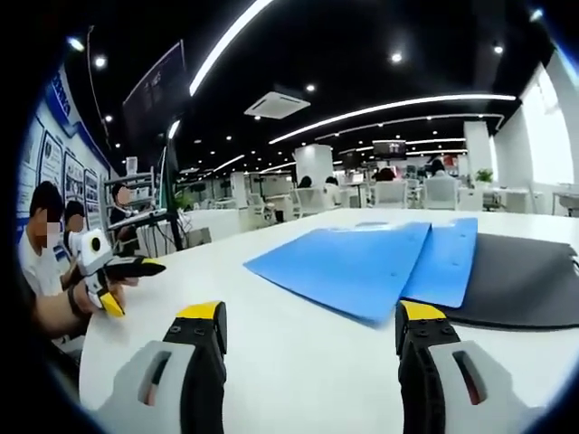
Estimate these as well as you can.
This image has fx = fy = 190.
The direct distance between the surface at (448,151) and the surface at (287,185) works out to 5.06 metres.
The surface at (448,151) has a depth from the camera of 4.51 metres.
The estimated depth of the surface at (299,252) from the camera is 0.39 metres.
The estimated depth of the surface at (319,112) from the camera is 3.92 metres.
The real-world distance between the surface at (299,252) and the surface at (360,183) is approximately 3.53 metres.
